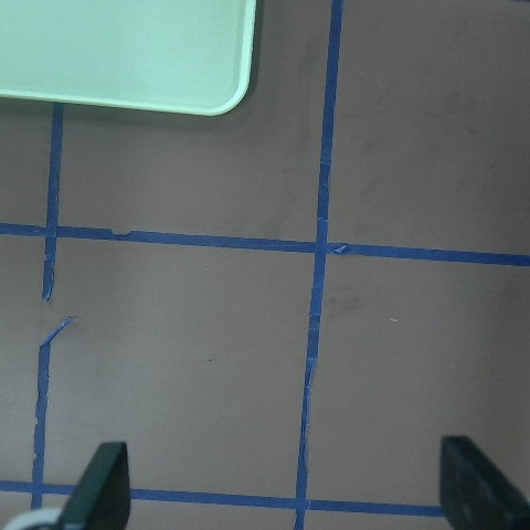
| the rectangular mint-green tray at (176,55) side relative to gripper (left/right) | left |
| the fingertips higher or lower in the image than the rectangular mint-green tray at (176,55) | lower |
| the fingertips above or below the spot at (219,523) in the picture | above |
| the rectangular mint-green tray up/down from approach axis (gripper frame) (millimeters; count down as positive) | -213 |
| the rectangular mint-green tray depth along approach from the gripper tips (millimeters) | 317 |
